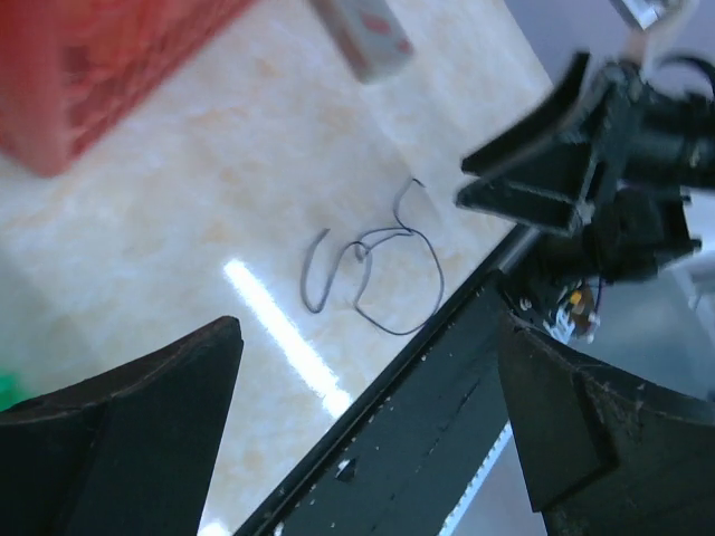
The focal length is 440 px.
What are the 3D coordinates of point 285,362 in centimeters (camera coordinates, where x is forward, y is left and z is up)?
(33.8, 6.0, -7.2)

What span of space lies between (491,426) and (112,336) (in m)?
0.342

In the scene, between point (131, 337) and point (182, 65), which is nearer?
point (131, 337)

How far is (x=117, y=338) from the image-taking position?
0.921 feet

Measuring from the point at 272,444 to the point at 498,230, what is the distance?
1.119 feet

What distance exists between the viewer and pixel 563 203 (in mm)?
287

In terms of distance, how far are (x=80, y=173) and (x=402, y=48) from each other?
1.048ft

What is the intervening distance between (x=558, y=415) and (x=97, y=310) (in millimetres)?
280

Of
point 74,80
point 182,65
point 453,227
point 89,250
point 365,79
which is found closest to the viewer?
point 74,80

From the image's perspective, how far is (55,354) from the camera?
0.261 meters

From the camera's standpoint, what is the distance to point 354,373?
36.8 cm

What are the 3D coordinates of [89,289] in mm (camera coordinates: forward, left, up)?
(277, 175, -13)

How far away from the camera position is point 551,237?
1.664ft

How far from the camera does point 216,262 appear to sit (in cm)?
32.5

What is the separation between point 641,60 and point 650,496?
282 millimetres

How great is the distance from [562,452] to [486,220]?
0.427 metres

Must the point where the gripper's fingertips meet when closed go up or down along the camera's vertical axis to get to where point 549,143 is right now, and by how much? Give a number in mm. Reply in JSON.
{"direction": "up", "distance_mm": 97}

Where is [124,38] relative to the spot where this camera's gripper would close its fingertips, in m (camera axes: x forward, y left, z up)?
(0.047, 0.109, 0.124)

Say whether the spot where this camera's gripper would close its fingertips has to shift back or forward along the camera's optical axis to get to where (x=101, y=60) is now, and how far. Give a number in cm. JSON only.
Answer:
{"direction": "forward", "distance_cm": 4.5}

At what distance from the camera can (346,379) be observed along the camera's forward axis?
0.363 metres

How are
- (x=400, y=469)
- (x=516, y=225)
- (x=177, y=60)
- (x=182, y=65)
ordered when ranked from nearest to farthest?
(x=177, y=60) → (x=182, y=65) → (x=400, y=469) → (x=516, y=225)

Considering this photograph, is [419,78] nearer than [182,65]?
No

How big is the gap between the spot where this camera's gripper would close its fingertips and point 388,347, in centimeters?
24.8

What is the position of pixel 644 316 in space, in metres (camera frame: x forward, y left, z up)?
(0.640, -0.416, -0.071)

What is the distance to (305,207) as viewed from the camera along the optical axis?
37.6cm

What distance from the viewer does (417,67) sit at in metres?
0.490

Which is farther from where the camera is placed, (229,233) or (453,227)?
(453,227)
